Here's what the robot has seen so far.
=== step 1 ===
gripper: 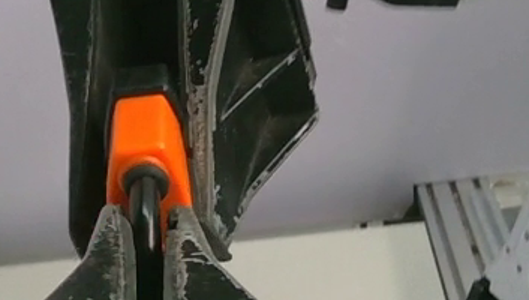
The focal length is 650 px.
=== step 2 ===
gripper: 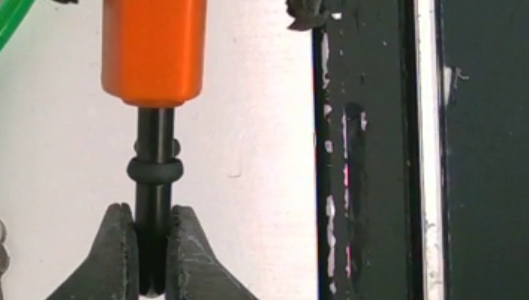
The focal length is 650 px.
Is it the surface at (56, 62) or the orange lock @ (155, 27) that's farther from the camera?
Probably the surface at (56, 62).

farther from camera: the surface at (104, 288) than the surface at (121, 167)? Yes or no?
No

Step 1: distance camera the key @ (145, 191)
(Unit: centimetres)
Somewhere near 13.0 cm.

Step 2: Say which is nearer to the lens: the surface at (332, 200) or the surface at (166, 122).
The nearer one is the surface at (166, 122).

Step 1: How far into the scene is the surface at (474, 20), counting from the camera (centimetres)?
It's about 76.9 cm away.

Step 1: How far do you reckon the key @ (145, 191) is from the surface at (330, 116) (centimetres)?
The distance is about 72.8 cm.

